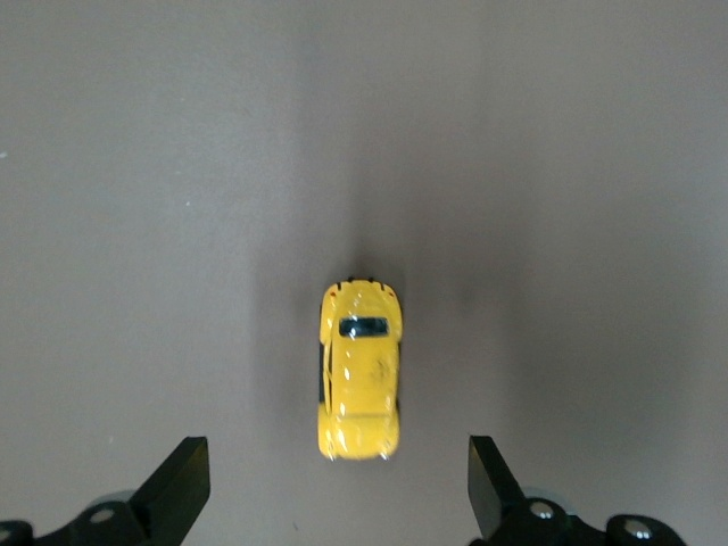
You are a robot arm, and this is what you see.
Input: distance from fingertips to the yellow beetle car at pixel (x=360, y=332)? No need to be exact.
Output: 0.07 m
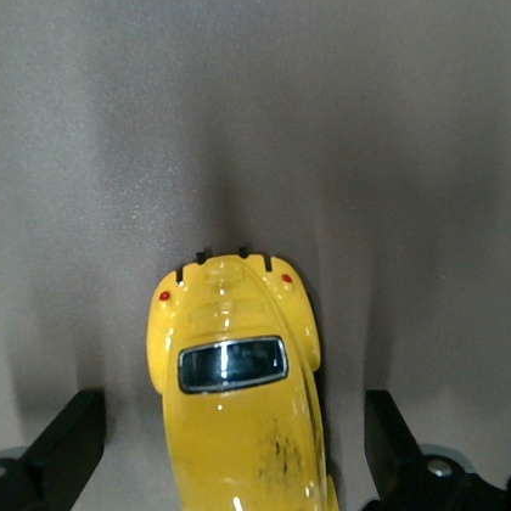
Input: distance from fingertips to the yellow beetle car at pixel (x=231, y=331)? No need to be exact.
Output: 0.06 m
